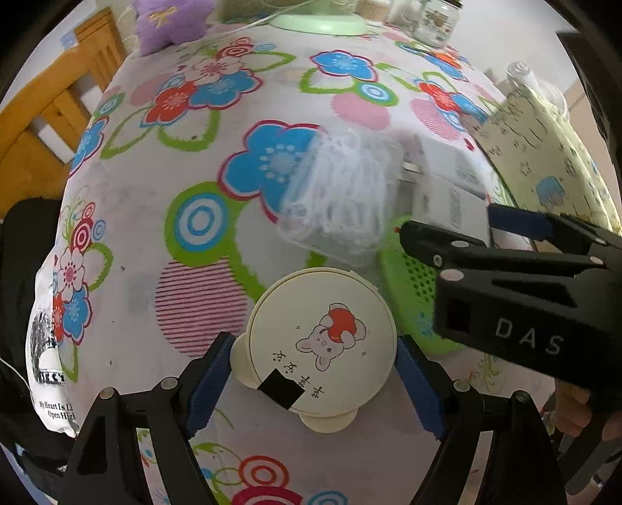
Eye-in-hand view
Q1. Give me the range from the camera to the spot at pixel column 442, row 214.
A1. Roughly 11.6 cm.

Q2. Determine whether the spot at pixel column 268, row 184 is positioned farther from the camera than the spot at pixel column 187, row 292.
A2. yep

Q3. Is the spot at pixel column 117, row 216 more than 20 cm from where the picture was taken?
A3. nope

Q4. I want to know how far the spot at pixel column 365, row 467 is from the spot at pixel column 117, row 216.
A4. About 23.8 cm.

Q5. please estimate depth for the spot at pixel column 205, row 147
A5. Roughly 14.7 cm from the viewpoint.

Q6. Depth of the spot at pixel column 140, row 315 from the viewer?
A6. Maybe 11.5 cm.

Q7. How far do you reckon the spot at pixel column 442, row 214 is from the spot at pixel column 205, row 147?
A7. Around 16.7 cm.

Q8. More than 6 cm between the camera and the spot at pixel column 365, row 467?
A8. yep

